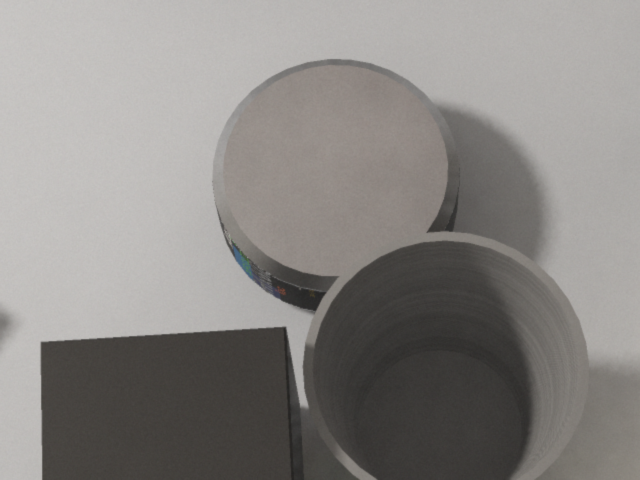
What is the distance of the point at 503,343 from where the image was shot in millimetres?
720

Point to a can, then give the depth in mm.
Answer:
(330, 174), 733 mm

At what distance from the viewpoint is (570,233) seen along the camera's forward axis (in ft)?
2.495

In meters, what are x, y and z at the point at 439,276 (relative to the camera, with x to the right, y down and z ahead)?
(0.039, 0.012, 0.693)

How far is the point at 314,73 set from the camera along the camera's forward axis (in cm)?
74.5

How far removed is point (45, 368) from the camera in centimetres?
64.8

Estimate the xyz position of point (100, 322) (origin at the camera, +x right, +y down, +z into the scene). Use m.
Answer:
(-0.077, 0.029, 0.756)

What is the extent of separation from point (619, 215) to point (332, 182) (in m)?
0.107

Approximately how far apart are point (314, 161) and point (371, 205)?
0.025 metres

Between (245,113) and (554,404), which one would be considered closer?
(554,404)

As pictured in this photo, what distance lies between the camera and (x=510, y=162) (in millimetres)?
770

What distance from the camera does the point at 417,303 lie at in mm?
709

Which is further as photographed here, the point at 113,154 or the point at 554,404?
the point at 113,154

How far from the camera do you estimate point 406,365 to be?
743 millimetres

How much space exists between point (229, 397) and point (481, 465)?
0.124 metres

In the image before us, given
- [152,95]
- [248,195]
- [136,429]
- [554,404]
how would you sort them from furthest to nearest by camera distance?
[152,95] → [248,195] → [554,404] → [136,429]

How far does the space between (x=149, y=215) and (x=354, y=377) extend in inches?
4.08

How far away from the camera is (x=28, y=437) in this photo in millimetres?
744
